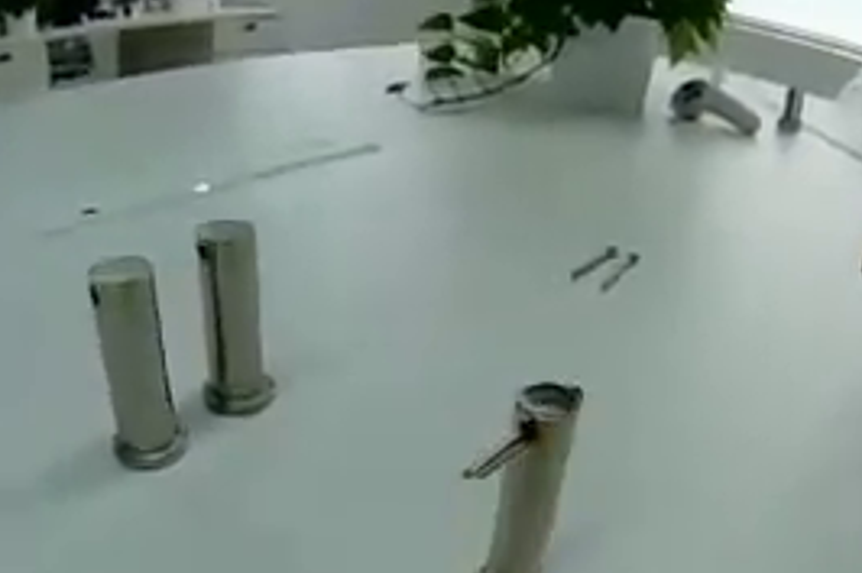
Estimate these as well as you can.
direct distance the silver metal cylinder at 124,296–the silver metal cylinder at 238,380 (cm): 6.2
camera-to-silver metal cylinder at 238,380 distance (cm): 23.6
